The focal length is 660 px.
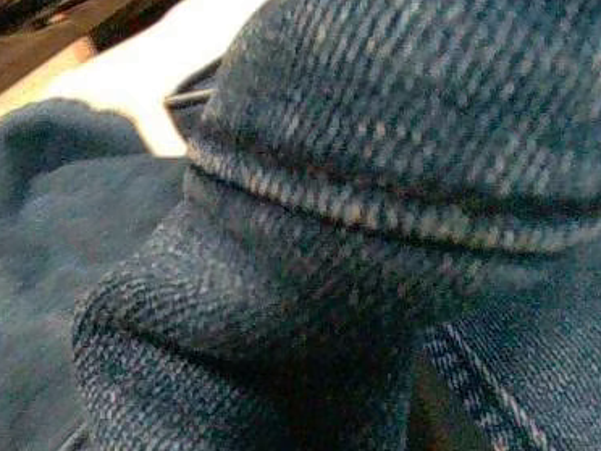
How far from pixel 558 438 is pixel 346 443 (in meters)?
0.038

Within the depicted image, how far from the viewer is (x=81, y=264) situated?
128mm

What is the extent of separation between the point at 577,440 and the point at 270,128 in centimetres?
5.8

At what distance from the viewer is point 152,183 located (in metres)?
0.142

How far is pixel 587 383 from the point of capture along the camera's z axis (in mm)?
89

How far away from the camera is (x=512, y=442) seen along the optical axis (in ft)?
0.277

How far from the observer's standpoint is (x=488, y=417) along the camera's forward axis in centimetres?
8.7

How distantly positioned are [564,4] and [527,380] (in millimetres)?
53

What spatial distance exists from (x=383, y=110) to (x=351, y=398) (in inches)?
0.99

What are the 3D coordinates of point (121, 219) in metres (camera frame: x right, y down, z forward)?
(-0.037, -0.001, 0.135)

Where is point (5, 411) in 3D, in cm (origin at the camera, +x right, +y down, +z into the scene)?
(-5.1, 3.2, 10.8)

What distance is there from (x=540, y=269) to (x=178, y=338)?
1.26 inches

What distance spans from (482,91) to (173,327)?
3.2 centimetres

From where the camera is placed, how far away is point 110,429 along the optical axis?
5.5cm

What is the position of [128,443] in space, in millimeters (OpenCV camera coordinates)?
(-15, 19, 54)

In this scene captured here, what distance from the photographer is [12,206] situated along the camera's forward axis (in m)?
0.146

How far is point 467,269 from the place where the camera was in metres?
0.054

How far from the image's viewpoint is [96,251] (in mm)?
130
